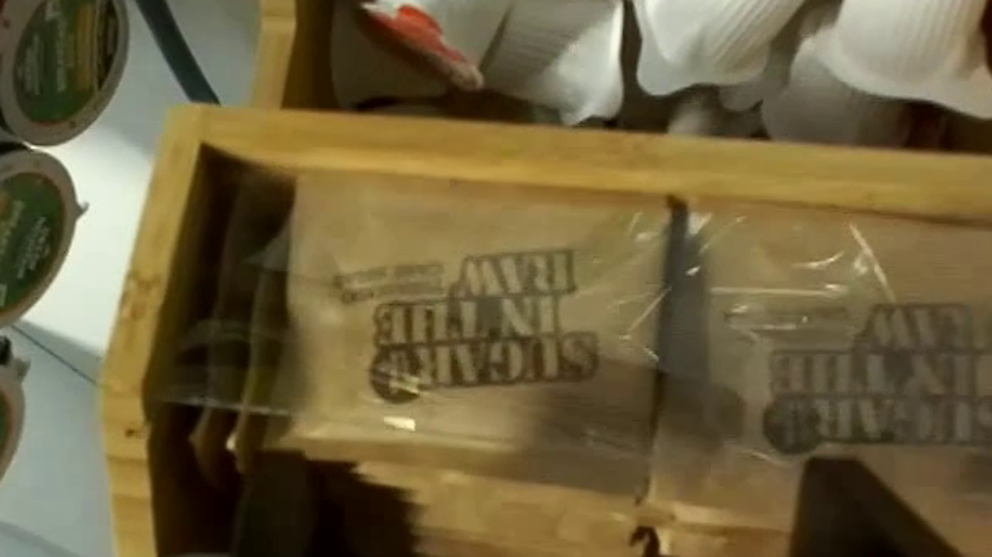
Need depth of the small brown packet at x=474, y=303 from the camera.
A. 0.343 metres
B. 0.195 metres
B

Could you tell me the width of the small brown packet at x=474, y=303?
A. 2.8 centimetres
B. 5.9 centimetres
B

